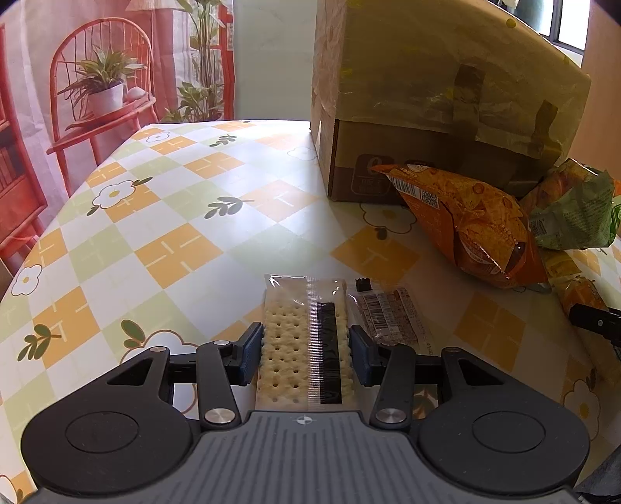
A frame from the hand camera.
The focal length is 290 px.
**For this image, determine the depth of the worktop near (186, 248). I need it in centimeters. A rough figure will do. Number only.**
20

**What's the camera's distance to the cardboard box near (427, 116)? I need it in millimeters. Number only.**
187

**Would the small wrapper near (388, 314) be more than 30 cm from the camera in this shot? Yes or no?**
no

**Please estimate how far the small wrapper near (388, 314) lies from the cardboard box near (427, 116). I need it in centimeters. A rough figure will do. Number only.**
15

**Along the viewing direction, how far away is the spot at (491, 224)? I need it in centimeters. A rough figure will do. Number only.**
13

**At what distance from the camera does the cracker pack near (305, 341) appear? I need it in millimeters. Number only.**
128

